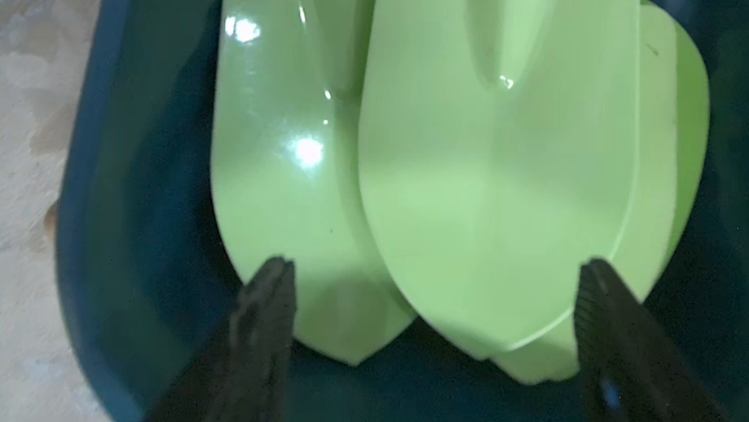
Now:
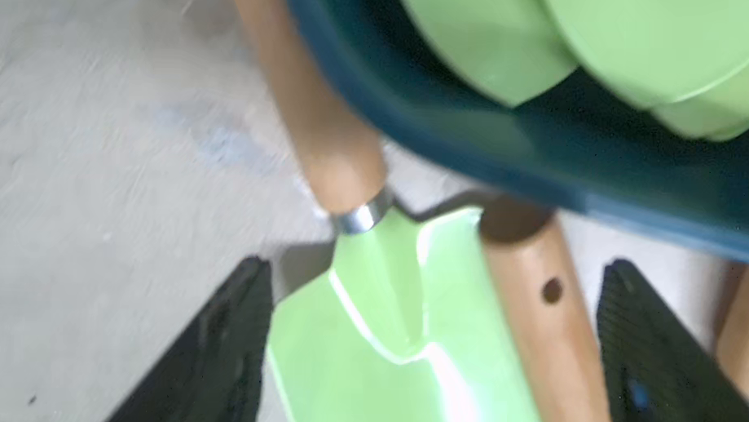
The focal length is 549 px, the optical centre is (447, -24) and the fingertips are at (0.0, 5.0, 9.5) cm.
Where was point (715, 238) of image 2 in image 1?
out of view
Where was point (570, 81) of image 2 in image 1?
[414, 328]
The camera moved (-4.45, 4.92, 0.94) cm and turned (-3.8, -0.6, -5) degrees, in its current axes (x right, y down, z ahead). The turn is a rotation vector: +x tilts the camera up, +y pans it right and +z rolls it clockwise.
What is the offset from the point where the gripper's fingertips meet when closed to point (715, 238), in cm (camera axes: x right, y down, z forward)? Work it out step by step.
Match in image 1: out of view, so can't triangulate
Estimated depth ≈ 10.3 cm
Right of the camera ≈ 5.0 cm
Down from the camera ≈ 4.6 cm
From the fingertips = (right, down, depth) - fingertips = (5.0, 4.6, 10.3) - (0.0, 5.0, 9.5) = (5.0, -0.4, 0.8) cm
Would the fingertips close on that exact spot? no
